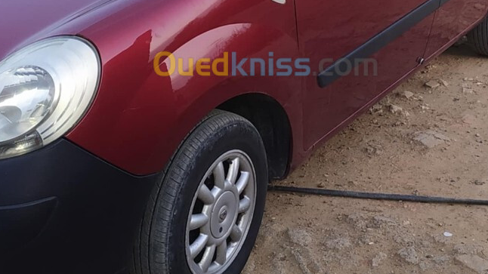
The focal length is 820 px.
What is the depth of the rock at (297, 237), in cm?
335.9
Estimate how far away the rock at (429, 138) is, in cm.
421.9
